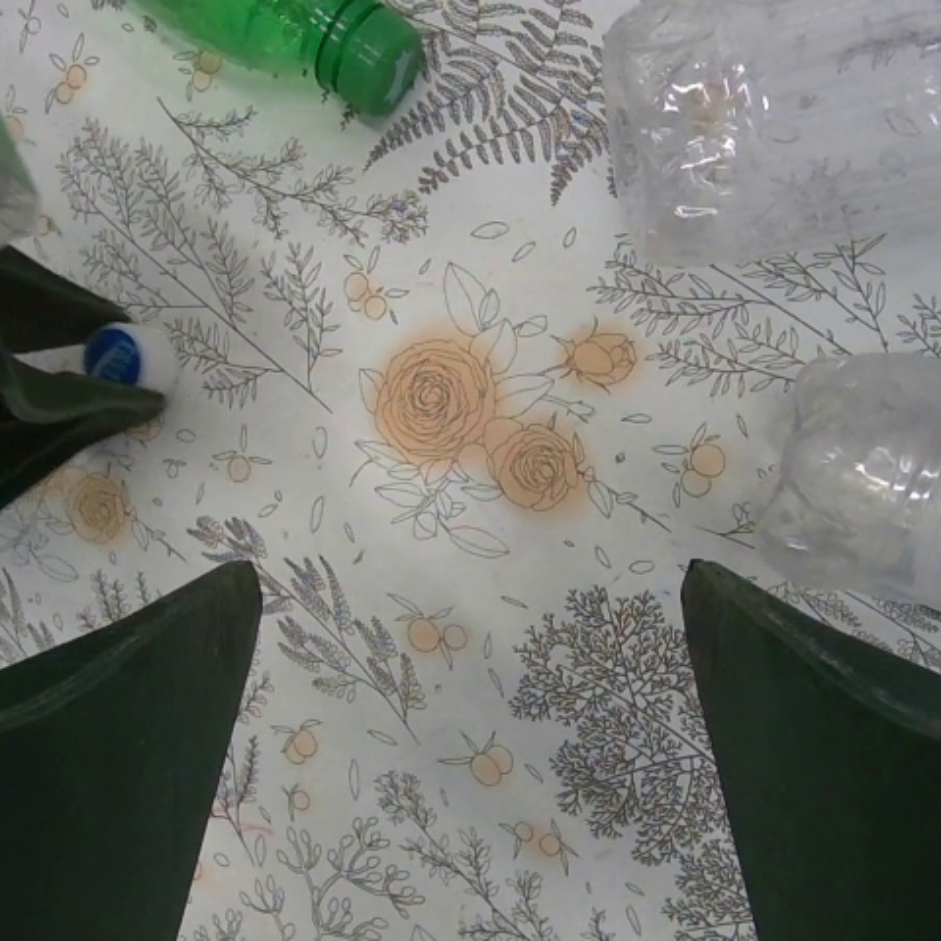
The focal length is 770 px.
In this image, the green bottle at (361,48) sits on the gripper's left.
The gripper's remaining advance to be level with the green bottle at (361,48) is 0.164 m.
